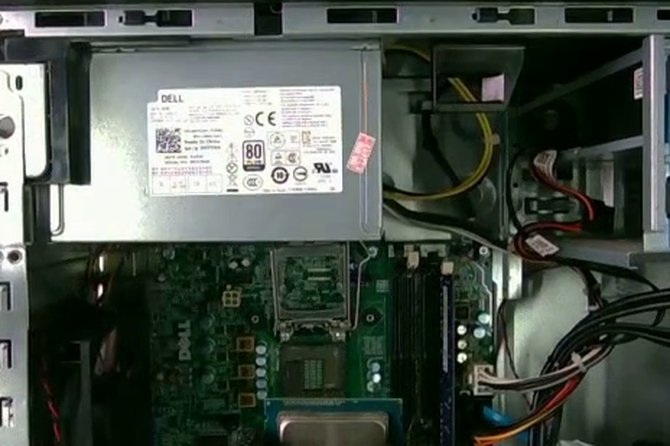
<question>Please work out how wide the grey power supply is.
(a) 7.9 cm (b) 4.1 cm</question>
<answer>a</answer>
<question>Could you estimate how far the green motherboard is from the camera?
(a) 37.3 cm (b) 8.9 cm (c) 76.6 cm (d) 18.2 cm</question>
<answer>a</answer>
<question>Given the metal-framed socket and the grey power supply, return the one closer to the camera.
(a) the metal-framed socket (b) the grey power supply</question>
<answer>b</answer>
